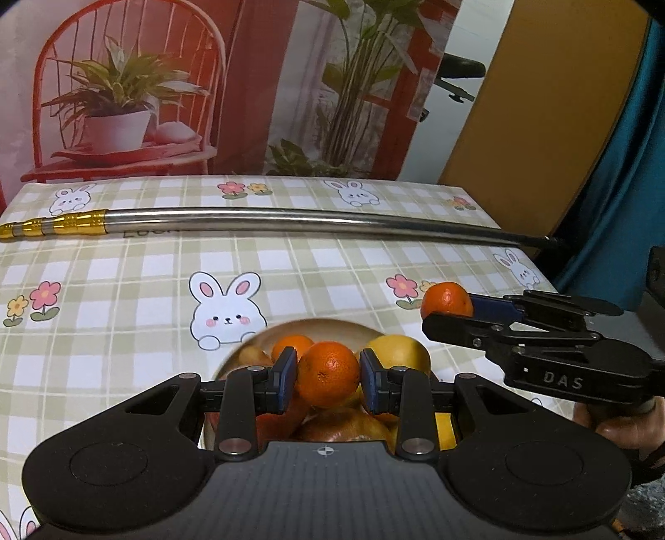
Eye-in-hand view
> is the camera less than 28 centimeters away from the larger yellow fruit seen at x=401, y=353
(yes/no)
Yes
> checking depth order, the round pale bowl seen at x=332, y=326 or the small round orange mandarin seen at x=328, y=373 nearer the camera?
The small round orange mandarin
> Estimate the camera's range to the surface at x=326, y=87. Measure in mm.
528 millimeters
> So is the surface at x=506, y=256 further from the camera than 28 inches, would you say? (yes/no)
No
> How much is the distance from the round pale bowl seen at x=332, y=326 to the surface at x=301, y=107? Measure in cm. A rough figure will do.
49 centimeters
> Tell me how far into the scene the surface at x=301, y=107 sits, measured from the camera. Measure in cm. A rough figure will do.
55 centimeters
